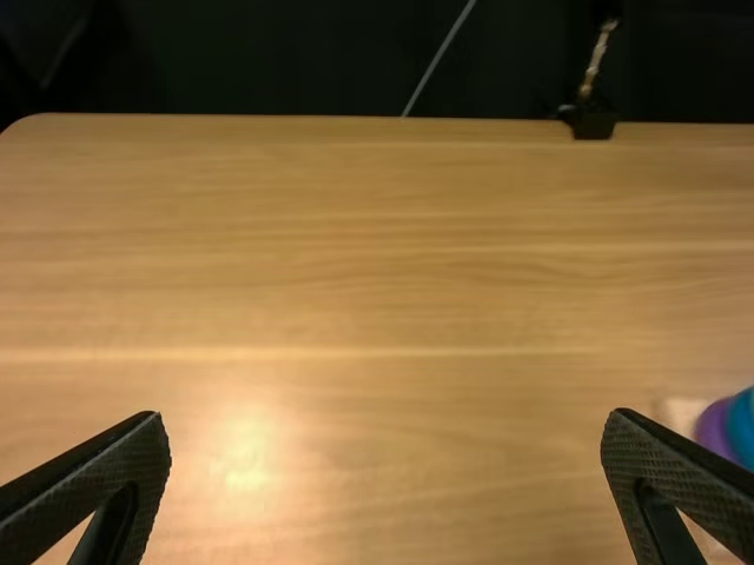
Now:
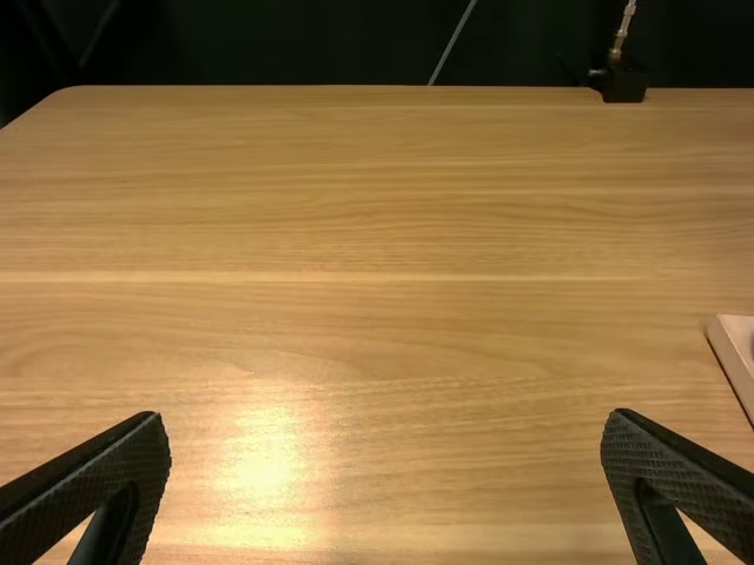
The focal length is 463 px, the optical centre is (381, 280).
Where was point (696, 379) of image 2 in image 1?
hidden
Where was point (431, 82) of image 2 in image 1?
[406, 114]
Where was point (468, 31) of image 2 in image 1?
[441, 62]
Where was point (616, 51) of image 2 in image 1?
[586, 87]
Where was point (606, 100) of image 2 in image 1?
[576, 137]
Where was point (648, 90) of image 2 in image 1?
[617, 125]
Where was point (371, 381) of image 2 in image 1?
[344, 473]
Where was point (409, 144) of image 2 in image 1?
[382, 191]
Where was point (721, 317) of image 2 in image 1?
[669, 402]
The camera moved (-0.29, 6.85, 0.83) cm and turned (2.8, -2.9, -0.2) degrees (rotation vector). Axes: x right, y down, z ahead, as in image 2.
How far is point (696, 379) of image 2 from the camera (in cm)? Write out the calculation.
Same point in image 1: hidden, so can't triangulate
Depth ≈ 25.1 cm
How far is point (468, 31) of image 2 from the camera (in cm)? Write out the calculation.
Same point in image 1: (441, 62)
Lens distortion: small
Without the rotation = (441, 62) rotated by (-2.8, 2.9, 0.2) degrees = (464, 88)
Parallax in y = 88 - 31 = 57 px
Pixels from centre = 88 - 280 = -192 px
Depth = (focal length * move down - pixels from centre * move ahead) / parallax = (463 * 6.85 - (-192) * 0.83) / 57 = (3171.55 - (-159.36)) / 57 = 3330.91 / 57 = 58.4 cm
